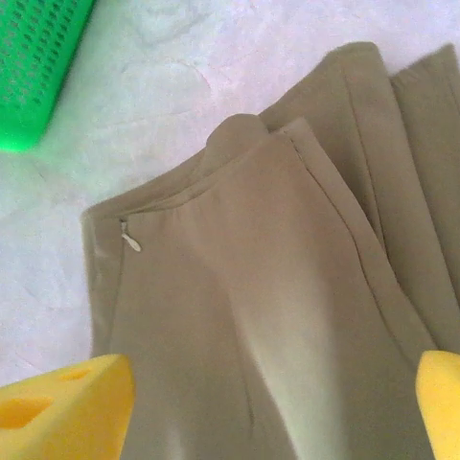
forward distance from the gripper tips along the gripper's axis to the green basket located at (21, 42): 25.8 cm
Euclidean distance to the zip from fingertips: 15.4 cm
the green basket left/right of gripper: Left
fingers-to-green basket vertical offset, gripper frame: Up 7.6 cm
